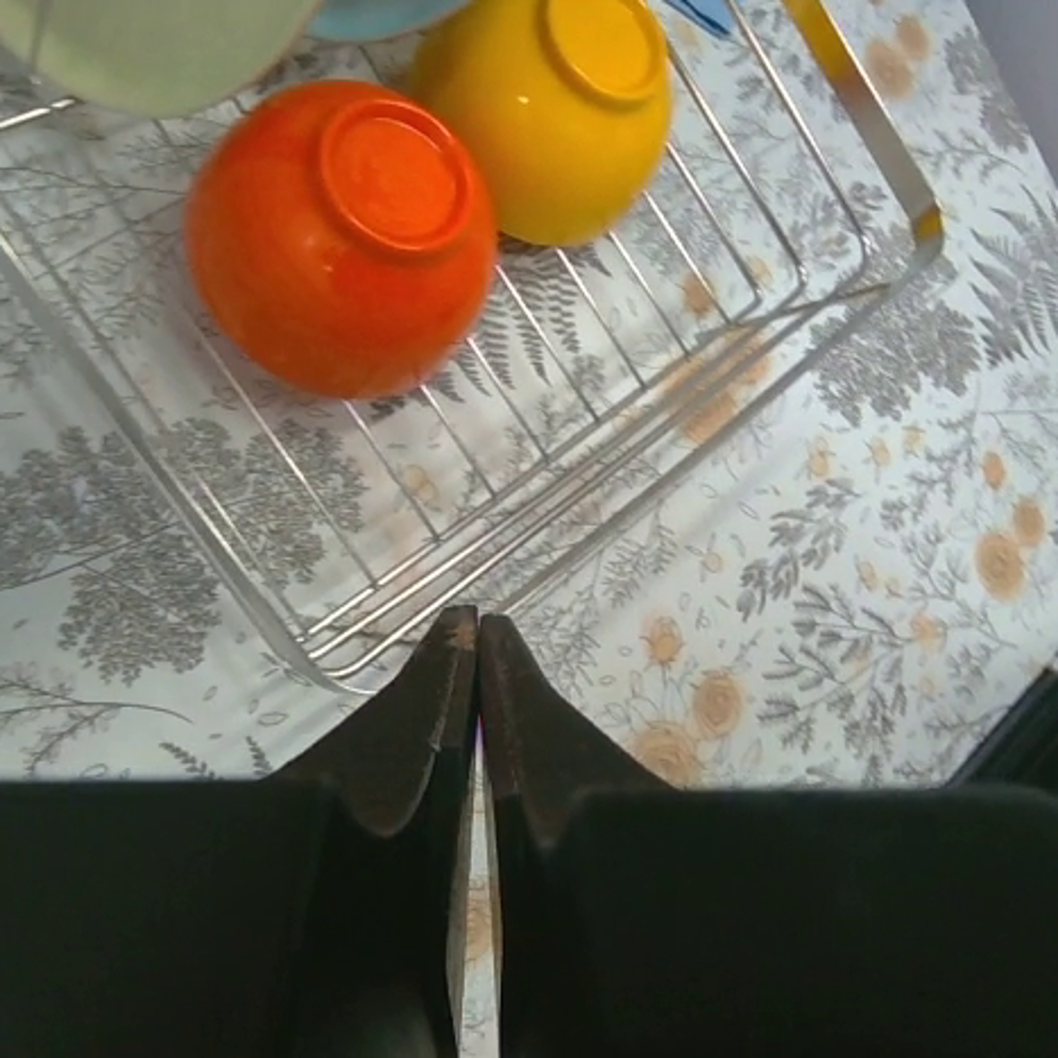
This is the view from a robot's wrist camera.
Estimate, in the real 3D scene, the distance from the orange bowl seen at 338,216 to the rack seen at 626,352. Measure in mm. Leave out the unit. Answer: 181
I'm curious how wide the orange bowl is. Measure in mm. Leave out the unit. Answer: 97
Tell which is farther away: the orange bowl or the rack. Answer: rack
